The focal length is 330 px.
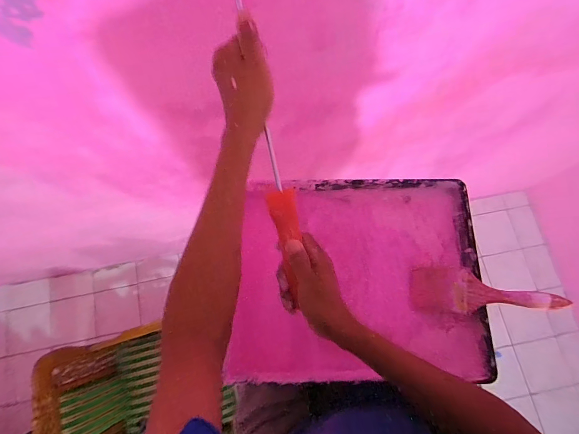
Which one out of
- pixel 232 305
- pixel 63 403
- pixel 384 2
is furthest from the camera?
pixel 63 403

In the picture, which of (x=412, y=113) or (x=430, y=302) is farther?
(x=412, y=113)

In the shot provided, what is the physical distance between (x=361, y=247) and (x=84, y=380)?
5.194 ft

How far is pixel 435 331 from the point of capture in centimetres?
45.8

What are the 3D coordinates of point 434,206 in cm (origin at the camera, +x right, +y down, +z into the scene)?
(22.2, -1.6, 50.4)

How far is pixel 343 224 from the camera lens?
20.49 inches

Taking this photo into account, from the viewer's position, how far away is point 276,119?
1037mm

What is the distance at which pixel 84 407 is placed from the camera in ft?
4.817

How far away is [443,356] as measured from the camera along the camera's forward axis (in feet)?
1.464

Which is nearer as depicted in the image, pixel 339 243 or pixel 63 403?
pixel 339 243

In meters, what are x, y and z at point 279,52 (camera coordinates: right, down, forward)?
(-0.023, -0.374, 0.746)

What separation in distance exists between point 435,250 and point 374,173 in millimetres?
1053

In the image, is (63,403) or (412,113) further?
(63,403)

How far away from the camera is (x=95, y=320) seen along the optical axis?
2.264 metres

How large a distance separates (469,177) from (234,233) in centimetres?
259.3

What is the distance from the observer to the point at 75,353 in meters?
1.486

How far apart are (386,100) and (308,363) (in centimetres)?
85.9

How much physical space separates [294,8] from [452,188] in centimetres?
45.9

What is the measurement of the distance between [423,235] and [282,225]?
0.817 ft

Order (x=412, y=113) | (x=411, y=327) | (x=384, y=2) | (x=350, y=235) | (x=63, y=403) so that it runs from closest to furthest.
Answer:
(x=411, y=327) < (x=350, y=235) < (x=384, y=2) < (x=412, y=113) < (x=63, y=403)

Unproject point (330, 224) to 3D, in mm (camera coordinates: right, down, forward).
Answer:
(65, 12, 520)

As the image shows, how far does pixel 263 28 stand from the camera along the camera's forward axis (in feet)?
2.182

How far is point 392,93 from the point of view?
1.003 m
